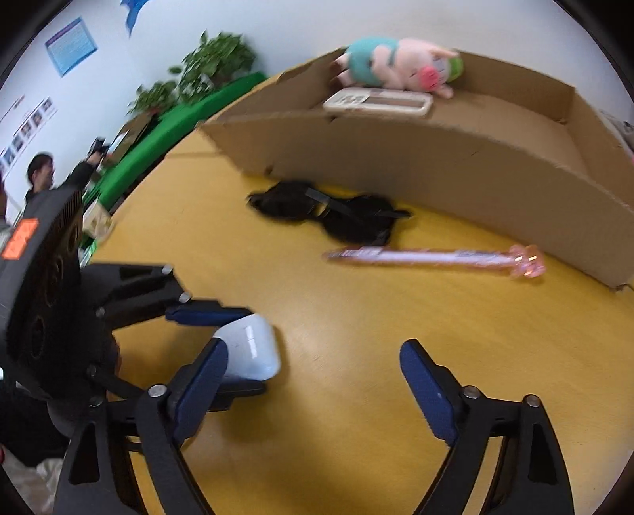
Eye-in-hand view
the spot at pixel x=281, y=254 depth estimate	19.3 centimetres
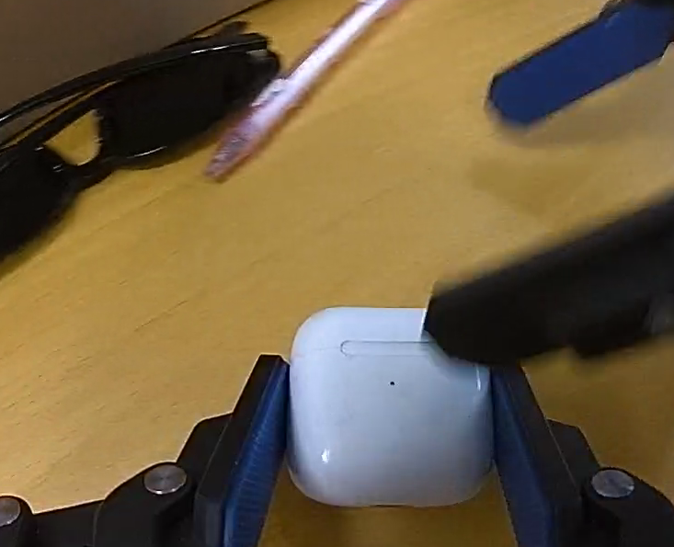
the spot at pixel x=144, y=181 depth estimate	16.6 centimetres
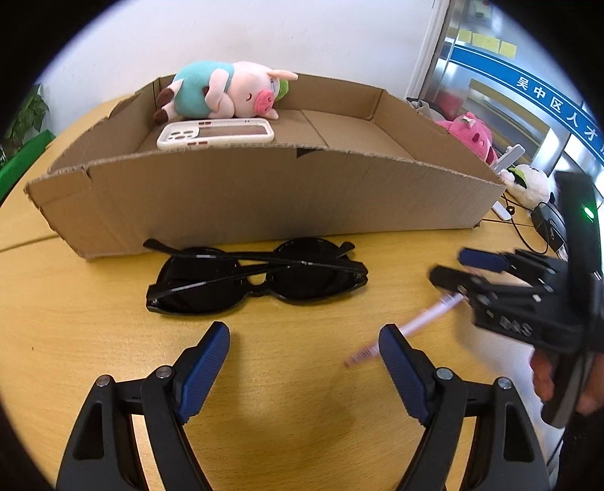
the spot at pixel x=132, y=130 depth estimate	19.6 centimetres
